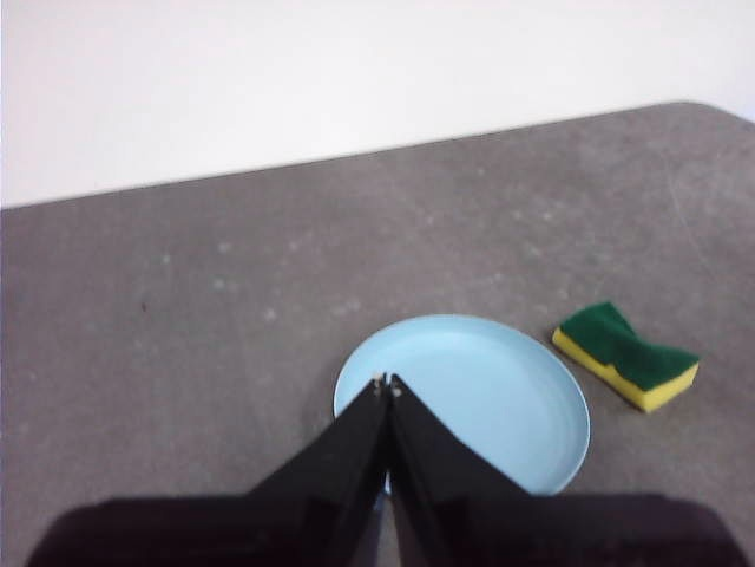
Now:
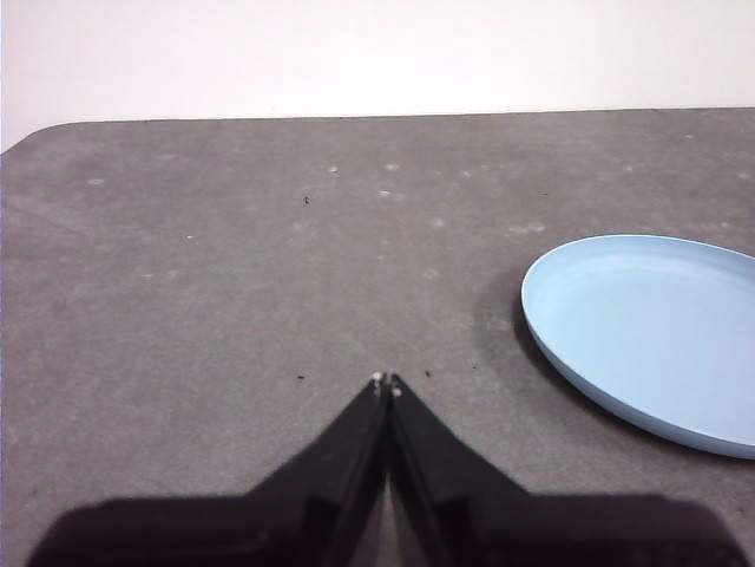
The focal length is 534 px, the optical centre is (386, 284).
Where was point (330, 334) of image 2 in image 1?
[181, 468]
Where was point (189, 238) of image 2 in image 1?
[33, 378]
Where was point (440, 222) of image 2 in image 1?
[272, 313]
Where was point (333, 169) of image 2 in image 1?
[166, 259]
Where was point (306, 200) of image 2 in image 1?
[143, 306]
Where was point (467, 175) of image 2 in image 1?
[294, 248]
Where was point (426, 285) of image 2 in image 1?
[262, 392]
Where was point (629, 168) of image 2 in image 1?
[430, 219]
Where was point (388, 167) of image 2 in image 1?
[221, 248]
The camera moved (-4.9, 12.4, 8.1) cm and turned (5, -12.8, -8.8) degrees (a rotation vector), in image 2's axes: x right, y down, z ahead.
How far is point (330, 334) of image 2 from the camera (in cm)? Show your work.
Same point in image 1: (181, 468)
Lens distortion: small
Corrected for the turn = (181, 468) rotated by (-5, 12.8, 8.8) degrees = (277, 484)
Shift in y = 484 − 334 = 150 px
Pixels from centre = 484 − 284 = 200 px
Depth = (focal length × move down − pixels from centre × move ahead) / shift = (534 × 12.4 − 200 × 8.1) / 150 = (6621.6 − 1620) / 150 = 5001.6 / 150 = 33.3 cm
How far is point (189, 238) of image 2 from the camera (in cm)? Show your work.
Same point in image 1: (33, 378)
Lens distortion: small
Corrected for the turn = (33, 378) rotated by (-5, 12.8, 8.8) degrees = (169, 372)
Shift in y = 372 − 238 = 134 px
Pixels from centre = 372 − 284 = 88 px
Depth = (focal length × move down − pixels from centre × move ahead) / shift = (534 × 12.4 − 88 × 8.1) / 134 = (6621.6 − 712.8) / 134 = 5908.8 / 134 = 44.1 cm
